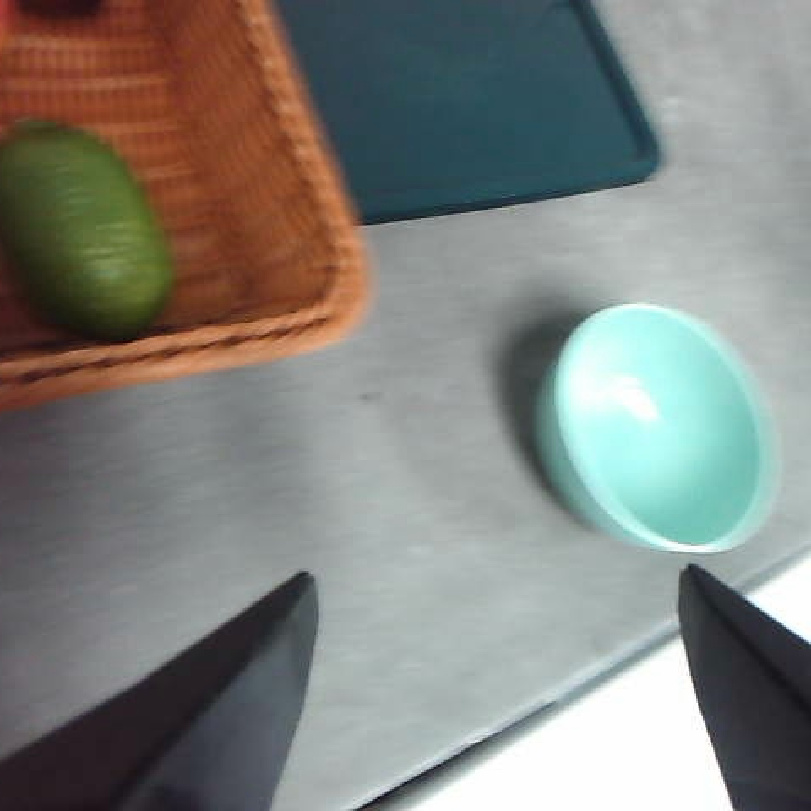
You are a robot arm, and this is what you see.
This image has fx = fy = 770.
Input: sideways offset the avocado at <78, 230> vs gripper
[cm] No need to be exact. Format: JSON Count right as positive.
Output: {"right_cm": -14}
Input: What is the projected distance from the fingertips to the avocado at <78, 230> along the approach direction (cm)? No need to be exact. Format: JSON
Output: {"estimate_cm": 15}
